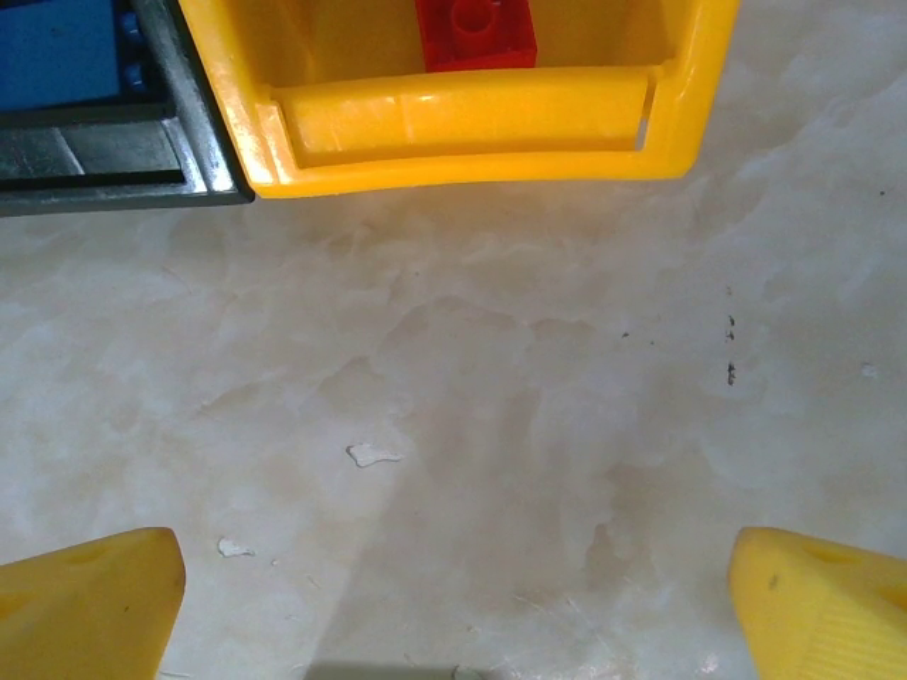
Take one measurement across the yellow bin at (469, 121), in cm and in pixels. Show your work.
True span ≈ 11.9 cm
Edge pixels: (217, 99), (713, 99)
Apparent span = 713 - 217 = 496 px
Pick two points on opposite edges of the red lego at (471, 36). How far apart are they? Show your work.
True span ≈ 3.2 cm
Edge pixels: (421, 36), (533, 36)
Apparent span = 533 - 421 = 112 px
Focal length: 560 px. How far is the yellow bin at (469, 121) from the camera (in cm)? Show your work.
Distance from the camera = focal length * true span / apparent span = 560 * 11.9 / 496 = 13.4 cm
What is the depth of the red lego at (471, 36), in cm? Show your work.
Distance from the camera = focal length * true span / apparent span = 560 * 3.2 / 112 = 16.0 cm
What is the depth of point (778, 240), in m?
0.17
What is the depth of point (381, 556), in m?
0.17
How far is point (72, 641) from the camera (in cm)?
6.8
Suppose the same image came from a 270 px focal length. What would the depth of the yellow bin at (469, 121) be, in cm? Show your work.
Distance from the camera = focal length * true span / apparent span = 270 * 11.9 / 496 = 6.5 cm
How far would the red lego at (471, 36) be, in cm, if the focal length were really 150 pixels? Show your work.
Distance from the camera = focal length * true span / apparent span = 150 * 3.2 / 112 = 4.3 cm
